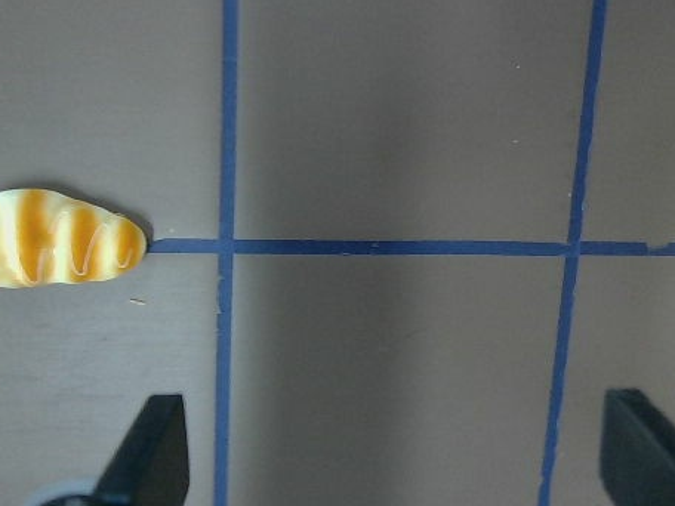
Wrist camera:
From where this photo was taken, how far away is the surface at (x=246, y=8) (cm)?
Estimated at 43.3 centimeters.
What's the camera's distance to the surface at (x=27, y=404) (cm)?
It's roughly 47.1 centimeters from the lens.
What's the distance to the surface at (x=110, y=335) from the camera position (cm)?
46.6 centimeters.
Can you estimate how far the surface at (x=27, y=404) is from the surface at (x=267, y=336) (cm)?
My estimate is 16.8 centimeters.
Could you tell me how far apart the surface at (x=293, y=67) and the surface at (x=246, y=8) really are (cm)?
About 4.6 centimeters, straight-line.
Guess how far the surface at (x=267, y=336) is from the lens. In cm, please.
About 47.7 centimeters from the camera.
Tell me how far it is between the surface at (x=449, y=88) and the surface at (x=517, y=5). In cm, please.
About 6.9 centimeters, straight-line.
